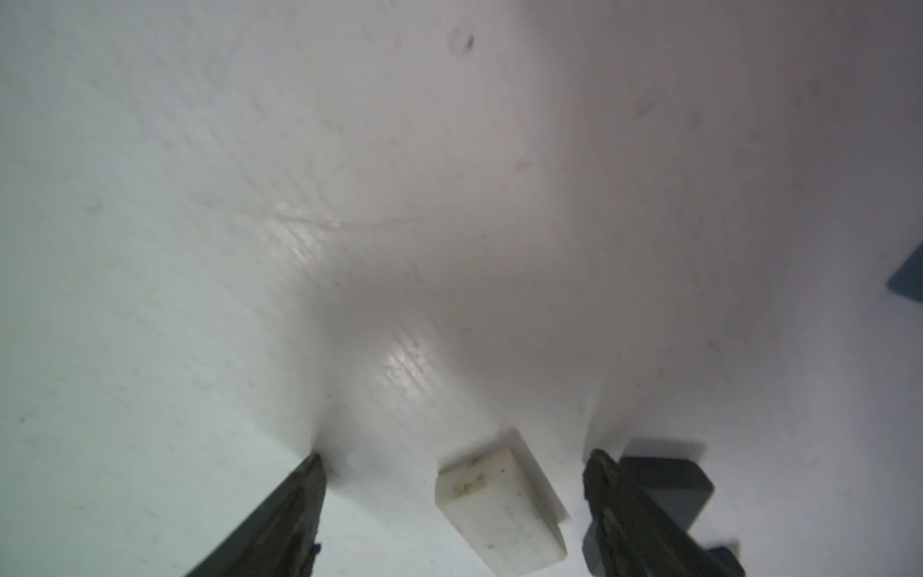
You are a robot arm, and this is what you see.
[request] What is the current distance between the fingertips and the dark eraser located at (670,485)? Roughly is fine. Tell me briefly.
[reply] The dark eraser located at (670,485) is located 6 cm from the end effector's fingertips.
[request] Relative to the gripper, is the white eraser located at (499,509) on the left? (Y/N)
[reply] N
